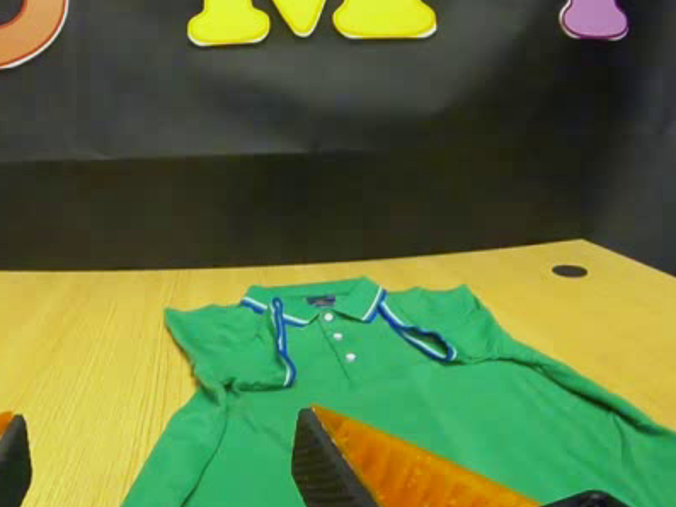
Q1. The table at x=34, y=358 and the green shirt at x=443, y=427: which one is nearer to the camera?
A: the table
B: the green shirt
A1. B: the green shirt

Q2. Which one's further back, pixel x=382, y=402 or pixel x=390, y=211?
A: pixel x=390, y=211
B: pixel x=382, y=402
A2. A: pixel x=390, y=211

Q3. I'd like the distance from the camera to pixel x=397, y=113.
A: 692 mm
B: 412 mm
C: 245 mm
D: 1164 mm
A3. A: 692 mm

